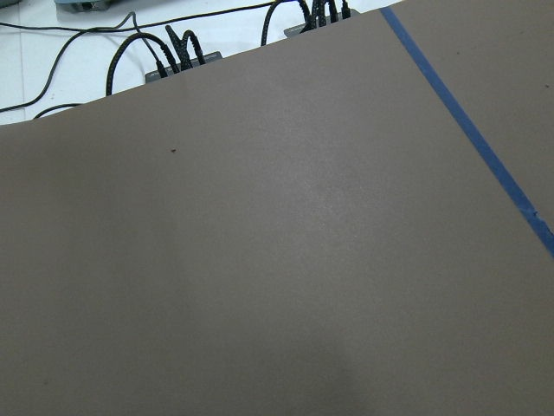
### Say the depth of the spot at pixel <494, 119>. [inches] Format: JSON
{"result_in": 11.9}

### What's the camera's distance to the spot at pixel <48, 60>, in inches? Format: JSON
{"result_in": 20.7}

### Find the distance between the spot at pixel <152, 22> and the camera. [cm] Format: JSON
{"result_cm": 54.2}

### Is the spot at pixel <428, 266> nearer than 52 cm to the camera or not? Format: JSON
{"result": true}

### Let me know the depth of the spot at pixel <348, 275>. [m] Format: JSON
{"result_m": 0.257}

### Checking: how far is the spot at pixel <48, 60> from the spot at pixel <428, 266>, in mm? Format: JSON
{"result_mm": 535}

